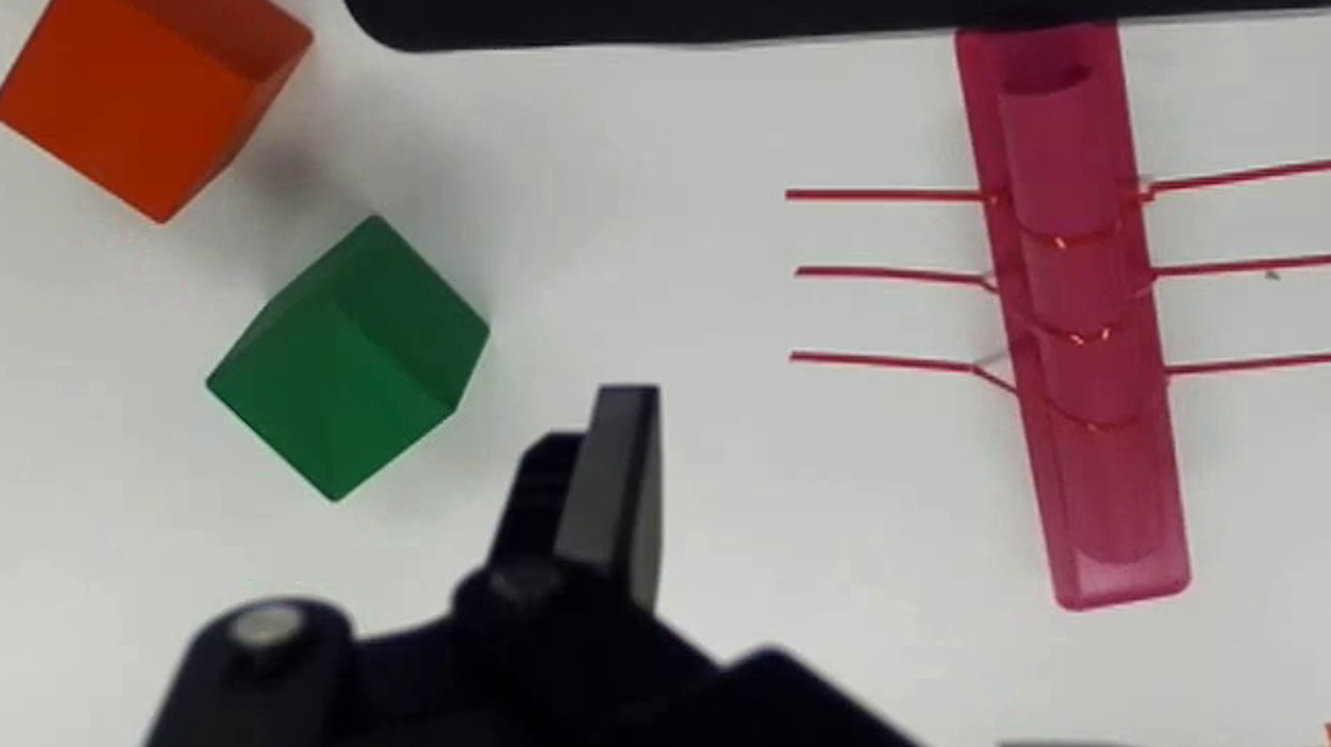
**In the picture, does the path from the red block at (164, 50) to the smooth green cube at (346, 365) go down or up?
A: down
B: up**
A

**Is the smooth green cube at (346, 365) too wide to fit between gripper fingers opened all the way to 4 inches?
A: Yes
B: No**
B

